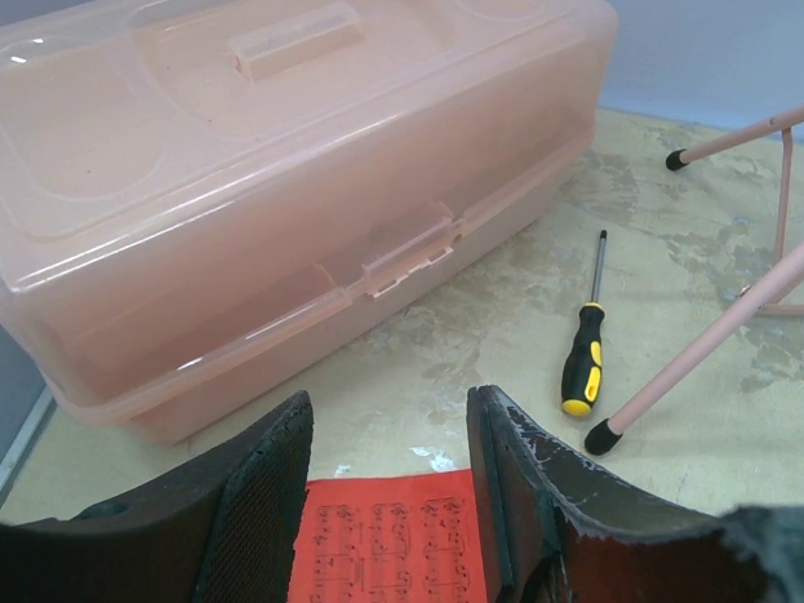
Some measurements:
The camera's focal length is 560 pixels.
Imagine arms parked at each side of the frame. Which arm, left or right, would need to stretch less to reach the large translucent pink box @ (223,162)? Left
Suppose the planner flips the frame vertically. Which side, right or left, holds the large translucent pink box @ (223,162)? Left
